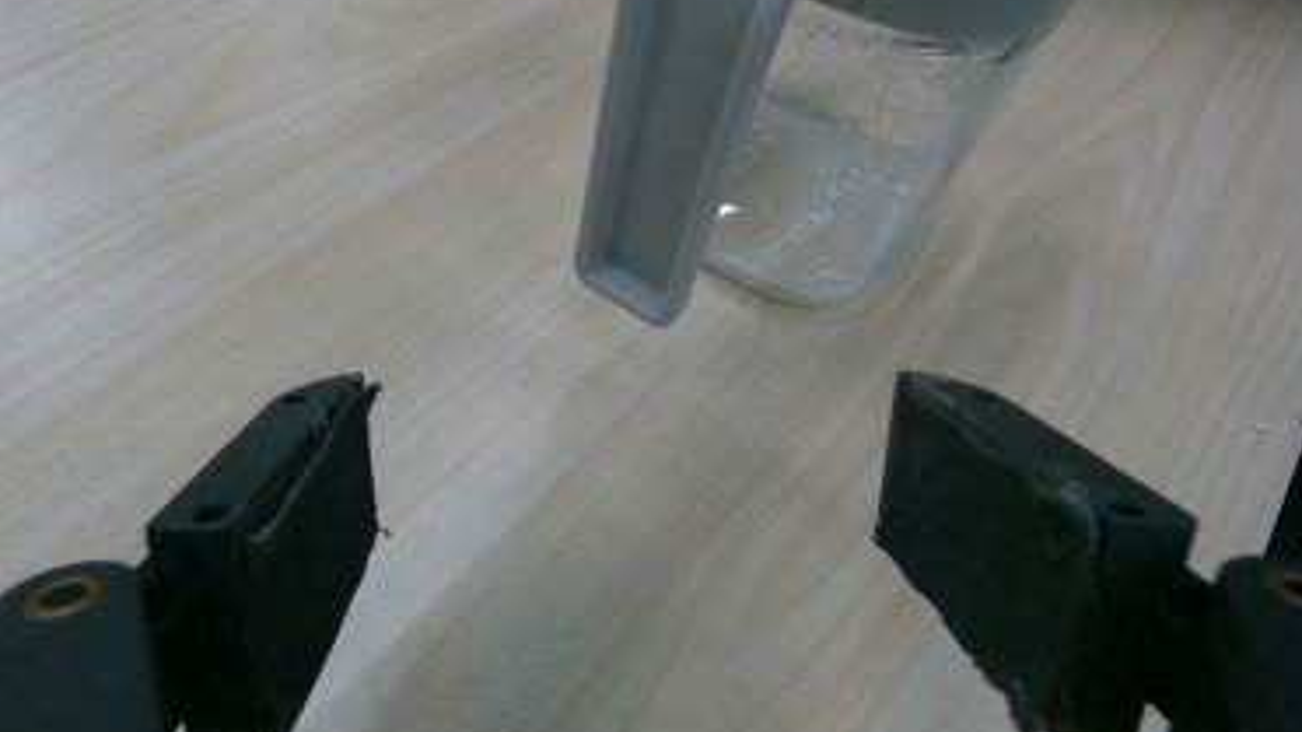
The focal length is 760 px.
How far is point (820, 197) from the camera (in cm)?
14.8
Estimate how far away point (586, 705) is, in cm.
12.4
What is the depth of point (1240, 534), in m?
0.150
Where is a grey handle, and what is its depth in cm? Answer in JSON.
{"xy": [708, 1], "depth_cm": 10.0}
